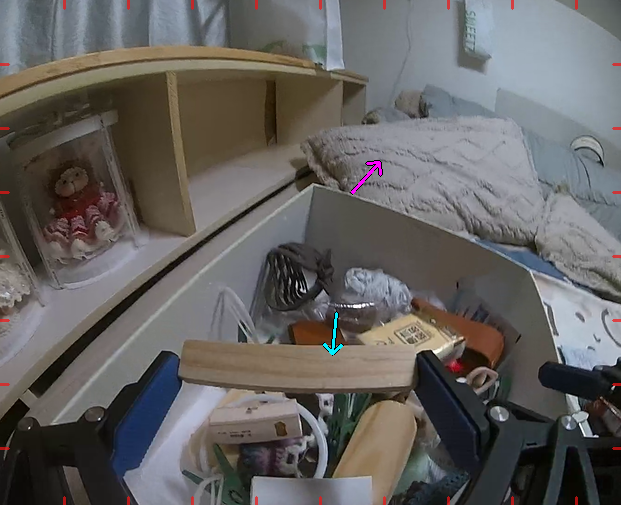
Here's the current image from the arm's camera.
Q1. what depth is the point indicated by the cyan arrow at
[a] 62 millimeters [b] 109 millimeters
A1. [b]

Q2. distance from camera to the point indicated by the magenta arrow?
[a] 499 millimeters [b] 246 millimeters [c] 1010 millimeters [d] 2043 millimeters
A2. [a]

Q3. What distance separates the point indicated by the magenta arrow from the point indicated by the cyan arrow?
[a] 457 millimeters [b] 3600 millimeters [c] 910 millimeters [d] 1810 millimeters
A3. [a]

